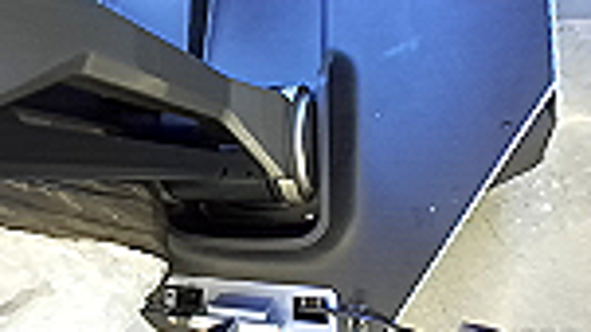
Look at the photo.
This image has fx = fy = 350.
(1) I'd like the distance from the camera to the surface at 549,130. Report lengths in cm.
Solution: 36.4 centimeters
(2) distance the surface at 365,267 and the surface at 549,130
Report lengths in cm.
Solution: 23.8 centimeters
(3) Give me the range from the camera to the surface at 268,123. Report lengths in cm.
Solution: 28.7 centimeters
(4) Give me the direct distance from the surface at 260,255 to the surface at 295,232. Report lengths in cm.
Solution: 5.3 centimeters
